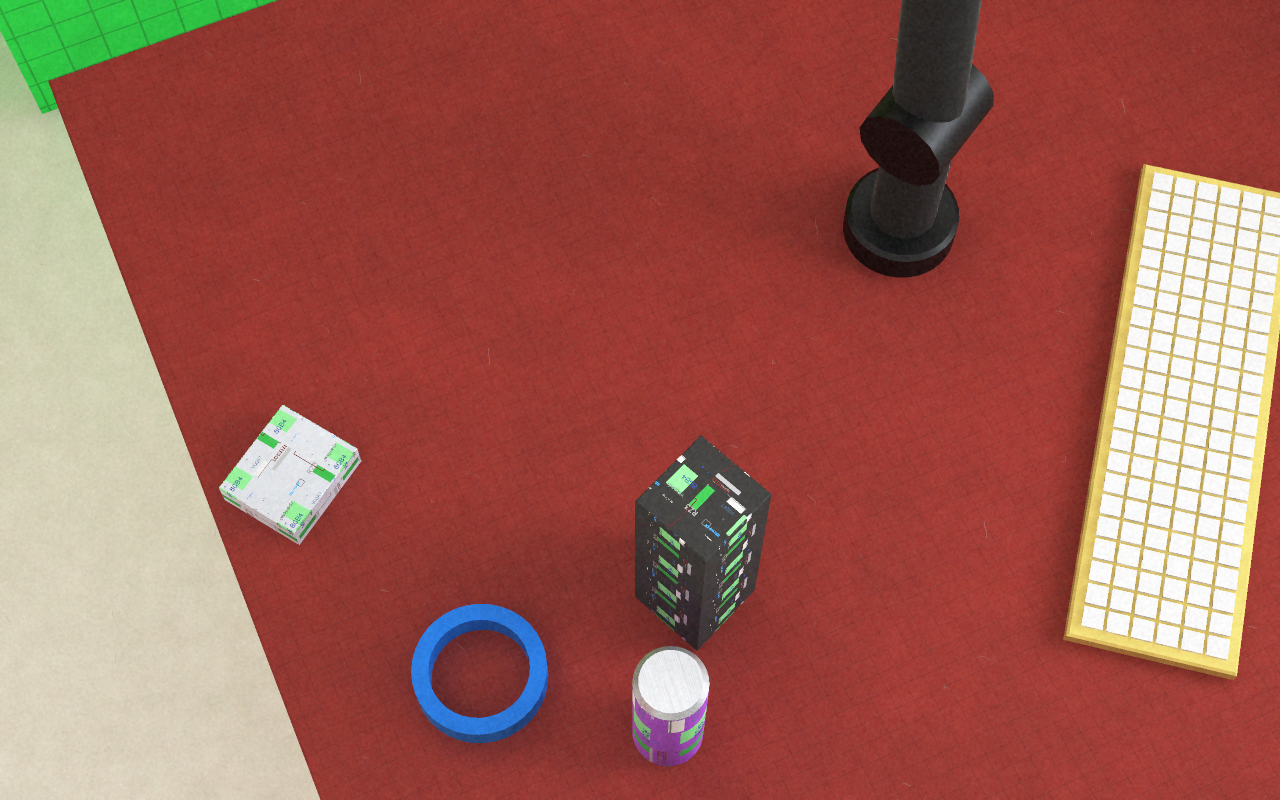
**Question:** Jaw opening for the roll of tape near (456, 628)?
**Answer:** 0.3 feet

